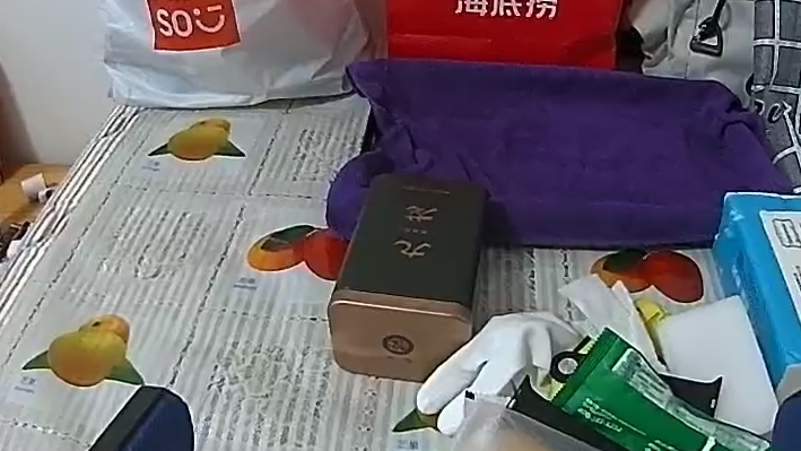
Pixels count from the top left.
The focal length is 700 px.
Turning the camera which way, left or right, would fail to move the purple towel at pixel x=563, y=152 toward the centre of the frame?
left
Moving the green packet at pixel x=636, y=412 away from the photo's centre by pulling: which side is the puller on, right or left?
right
Splitting the picture with one vertical line so the white sponge block at pixel x=710, y=355 and the white glove land on different sides, which side gets the white sponge block at pixel x=710, y=355: right or left?
right
If the photo were cut vertically halfway between the white glove and the green packet at pixel x=636, y=412, would the white glove be on the right or left piece?
left
